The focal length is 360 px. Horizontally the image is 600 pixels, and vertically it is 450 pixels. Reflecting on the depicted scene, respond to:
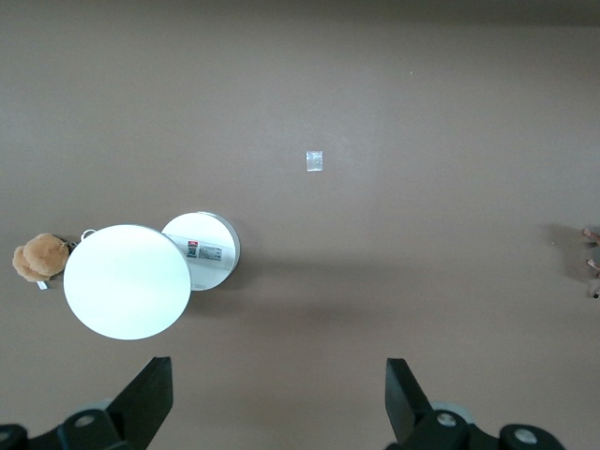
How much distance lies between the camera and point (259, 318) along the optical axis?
584 mm

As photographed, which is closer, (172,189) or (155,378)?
(155,378)

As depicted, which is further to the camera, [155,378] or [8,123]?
[8,123]

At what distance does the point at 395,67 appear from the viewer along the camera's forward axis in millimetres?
541

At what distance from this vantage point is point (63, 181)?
56.4 cm

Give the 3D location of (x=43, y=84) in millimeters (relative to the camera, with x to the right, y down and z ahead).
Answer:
(-395, -220, 548)

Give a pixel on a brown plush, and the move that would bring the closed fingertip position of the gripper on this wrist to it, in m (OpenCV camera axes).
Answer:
[37,259], offset (-0.385, -0.017, 0.372)

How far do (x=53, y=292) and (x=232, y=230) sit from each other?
312 mm

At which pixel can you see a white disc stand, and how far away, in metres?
(127, 282), 0.357 metres

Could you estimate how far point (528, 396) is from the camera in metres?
0.594

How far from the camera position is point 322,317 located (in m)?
0.583

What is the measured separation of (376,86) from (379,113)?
0.132 feet

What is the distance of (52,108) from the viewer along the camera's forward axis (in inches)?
21.72

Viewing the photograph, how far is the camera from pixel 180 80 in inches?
21.47

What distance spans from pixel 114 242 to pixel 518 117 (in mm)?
576

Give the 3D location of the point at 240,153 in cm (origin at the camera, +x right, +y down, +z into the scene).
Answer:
(-9.6, -11.6, 55.6)

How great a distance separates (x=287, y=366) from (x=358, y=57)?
495mm

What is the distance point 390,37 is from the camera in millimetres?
536
